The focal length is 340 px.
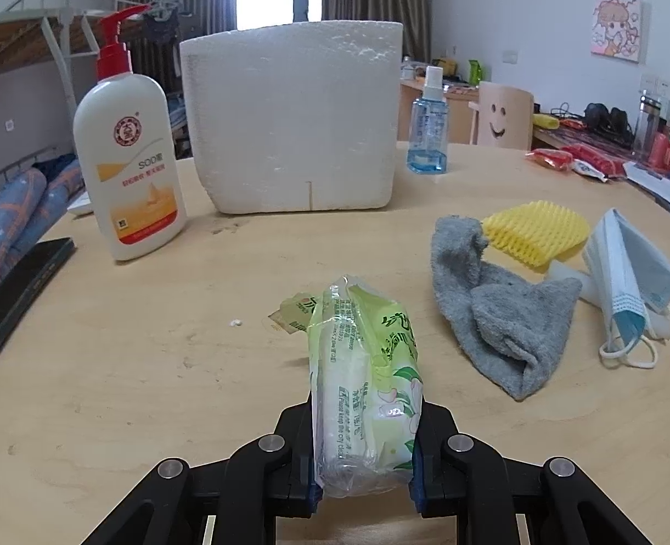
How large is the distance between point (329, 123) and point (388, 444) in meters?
0.228

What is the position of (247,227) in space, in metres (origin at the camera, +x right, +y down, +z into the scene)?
(-0.072, -0.037, 0.271)

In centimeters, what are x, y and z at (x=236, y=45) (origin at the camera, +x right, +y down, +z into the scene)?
(-7.6, -16.7, 20.1)

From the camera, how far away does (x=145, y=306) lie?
19.5 centimetres

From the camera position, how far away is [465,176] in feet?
1.217

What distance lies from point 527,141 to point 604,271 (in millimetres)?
807

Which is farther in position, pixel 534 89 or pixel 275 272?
pixel 534 89

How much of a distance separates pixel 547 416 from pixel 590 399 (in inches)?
1.19

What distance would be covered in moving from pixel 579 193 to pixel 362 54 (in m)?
0.338

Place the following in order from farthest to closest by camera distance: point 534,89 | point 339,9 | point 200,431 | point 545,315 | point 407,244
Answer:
1. point 339,9
2. point 534,89
3. point 407,244
4. point 545,315
5. point 200,431

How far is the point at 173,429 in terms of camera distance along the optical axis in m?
0.126

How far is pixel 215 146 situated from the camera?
0.815 ft

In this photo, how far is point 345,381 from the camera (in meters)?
0.084

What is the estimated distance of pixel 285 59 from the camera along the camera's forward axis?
209 millimetres

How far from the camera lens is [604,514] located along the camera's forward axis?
37 mm

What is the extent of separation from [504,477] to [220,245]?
0.240 metres

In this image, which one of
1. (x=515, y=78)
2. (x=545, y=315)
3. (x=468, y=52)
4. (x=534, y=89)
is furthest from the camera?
(x=468, y=52)

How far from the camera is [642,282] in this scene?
0.546ft

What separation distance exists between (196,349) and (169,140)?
0.555ft

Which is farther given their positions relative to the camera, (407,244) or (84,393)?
(407,244)

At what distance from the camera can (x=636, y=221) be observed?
0.298 m

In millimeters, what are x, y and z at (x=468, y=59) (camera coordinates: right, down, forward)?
(987, -1677, 2098)

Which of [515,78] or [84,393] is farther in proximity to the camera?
[515,78]
